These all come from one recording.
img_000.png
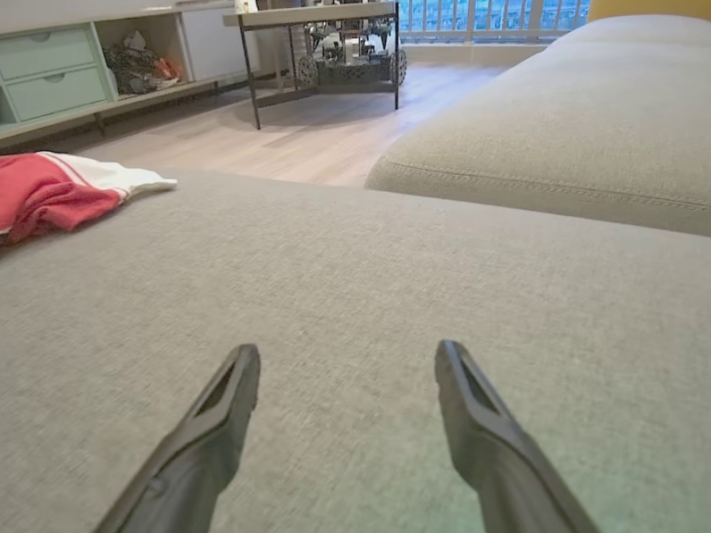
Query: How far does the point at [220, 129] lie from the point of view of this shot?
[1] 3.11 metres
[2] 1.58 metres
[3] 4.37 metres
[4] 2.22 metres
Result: [4] 2.22 metres
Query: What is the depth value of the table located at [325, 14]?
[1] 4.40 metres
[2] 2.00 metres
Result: [2] 2.00 metres
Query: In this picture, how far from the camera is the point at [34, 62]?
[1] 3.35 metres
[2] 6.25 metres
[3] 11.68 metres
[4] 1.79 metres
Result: [4] 1.79 metres
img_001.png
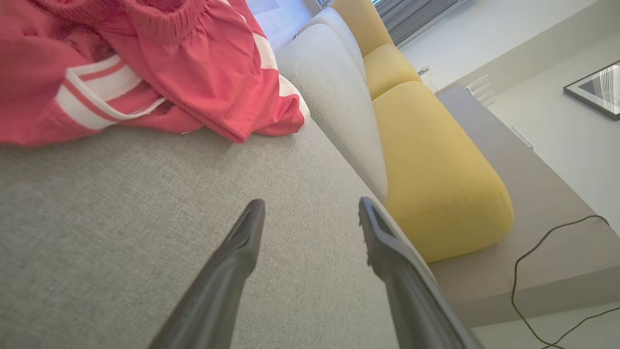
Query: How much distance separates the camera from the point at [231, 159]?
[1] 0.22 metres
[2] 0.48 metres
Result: [1] 0.22 metres
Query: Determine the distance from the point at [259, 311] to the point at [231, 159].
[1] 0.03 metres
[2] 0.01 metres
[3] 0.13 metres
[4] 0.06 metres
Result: [3] 0.13 metres
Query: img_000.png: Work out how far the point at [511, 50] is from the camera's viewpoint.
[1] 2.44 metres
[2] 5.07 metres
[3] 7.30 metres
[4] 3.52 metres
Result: [4] 3.52 metres
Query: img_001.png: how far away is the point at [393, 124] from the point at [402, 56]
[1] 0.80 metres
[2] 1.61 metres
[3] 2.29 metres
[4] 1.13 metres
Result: [4] 1.13 metres
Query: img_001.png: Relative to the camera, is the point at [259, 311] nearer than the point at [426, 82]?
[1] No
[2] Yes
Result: [2] Yes
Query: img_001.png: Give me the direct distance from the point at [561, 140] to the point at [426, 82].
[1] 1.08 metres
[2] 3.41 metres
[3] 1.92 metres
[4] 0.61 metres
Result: [1] 1.08 metres
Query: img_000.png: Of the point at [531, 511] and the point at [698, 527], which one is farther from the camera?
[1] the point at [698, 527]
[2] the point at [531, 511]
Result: [1] the point at [698, 527]
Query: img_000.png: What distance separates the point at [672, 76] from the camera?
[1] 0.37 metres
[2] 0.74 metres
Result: [2] 0.74 metres
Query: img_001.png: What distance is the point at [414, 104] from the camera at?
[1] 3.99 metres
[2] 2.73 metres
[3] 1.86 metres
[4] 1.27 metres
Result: [4] 1.27 metres
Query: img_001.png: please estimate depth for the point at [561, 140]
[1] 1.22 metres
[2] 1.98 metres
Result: [1] 1.22 metres
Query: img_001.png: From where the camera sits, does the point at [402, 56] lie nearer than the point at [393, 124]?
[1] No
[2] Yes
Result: [1] No
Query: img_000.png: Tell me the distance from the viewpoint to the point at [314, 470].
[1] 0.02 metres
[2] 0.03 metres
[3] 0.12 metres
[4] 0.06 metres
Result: [3] 0.12 metres
